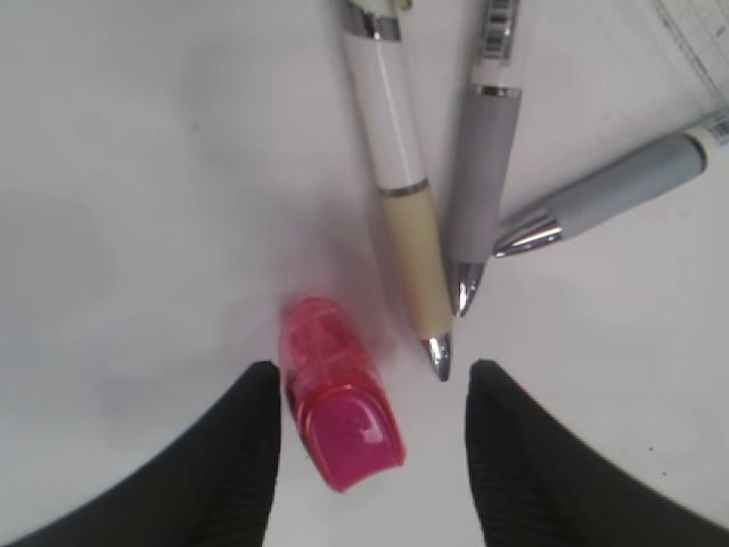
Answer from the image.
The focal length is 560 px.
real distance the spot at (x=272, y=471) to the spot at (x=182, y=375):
4.0 cm.
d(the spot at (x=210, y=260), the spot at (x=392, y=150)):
4.8 cm.
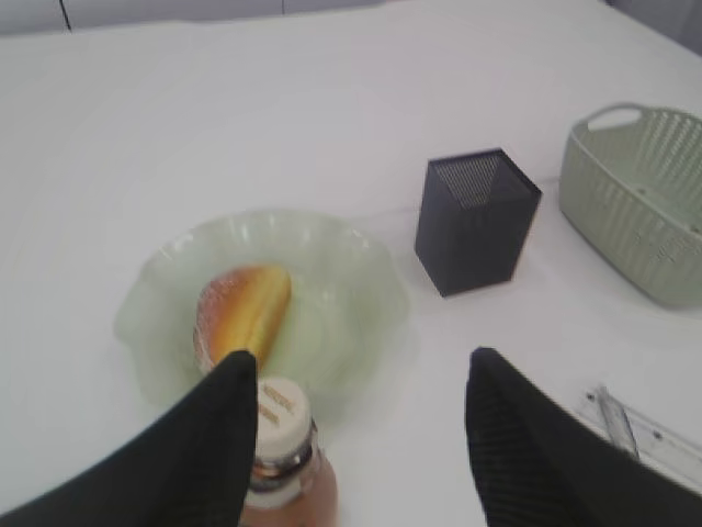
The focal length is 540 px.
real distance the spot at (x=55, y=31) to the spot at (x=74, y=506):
107.7 cm.
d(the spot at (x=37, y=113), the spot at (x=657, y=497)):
81.4 cm.
